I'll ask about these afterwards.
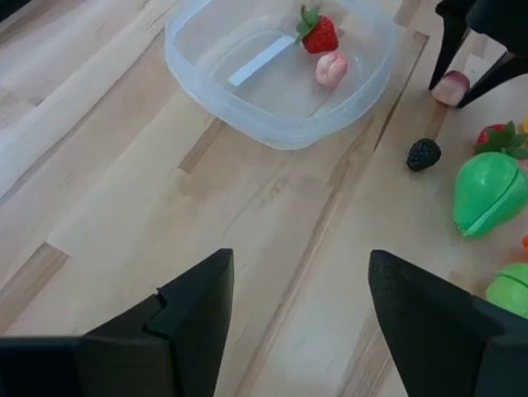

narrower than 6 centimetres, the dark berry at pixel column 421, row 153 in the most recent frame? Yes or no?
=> Yes
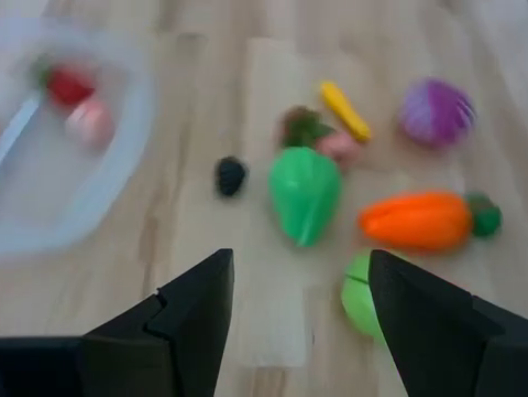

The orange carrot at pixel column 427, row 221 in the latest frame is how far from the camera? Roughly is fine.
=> 23 centimetres
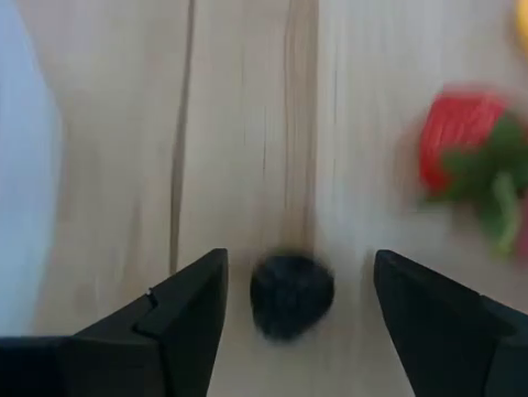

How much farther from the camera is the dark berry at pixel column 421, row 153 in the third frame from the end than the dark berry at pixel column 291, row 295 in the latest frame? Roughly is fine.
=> 19 centimetres
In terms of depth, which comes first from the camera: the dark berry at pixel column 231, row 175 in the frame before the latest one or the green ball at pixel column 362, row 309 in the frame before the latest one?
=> The green ball
